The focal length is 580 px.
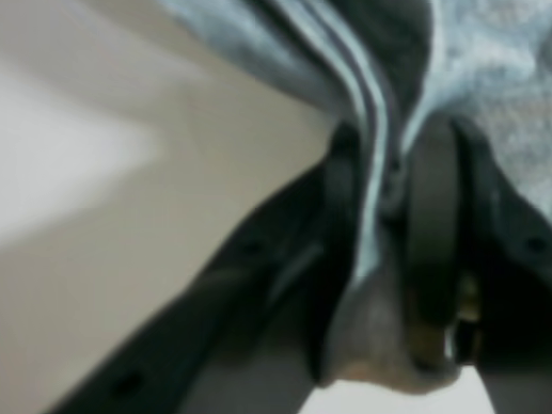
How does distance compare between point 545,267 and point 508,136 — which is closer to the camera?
point 545,267

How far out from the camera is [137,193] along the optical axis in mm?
140

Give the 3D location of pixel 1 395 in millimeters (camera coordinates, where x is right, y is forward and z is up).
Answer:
(-66, 163, -46)

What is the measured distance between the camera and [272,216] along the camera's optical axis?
0.095 m

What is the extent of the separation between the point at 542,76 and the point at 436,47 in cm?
2.4

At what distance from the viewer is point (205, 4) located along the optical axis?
0.113m

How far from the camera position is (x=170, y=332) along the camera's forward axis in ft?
0.238

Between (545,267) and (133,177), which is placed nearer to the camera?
(545,267)

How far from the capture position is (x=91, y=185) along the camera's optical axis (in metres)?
0.141

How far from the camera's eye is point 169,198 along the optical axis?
0.140 meters

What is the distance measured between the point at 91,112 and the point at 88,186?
0.66 inches

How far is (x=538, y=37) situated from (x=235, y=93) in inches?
2.59

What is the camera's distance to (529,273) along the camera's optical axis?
0.074 metres

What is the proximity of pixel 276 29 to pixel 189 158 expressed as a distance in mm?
38

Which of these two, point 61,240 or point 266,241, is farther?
point 61,240

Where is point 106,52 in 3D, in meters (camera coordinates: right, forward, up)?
(-0.034, 0.131, 0.033)

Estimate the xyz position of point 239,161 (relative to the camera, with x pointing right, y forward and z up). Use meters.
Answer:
(-0.007, 0.135, 0.010)

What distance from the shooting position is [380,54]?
11.2 cm

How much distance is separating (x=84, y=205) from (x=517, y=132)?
9.7 cm

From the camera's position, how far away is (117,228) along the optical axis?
14.4cm
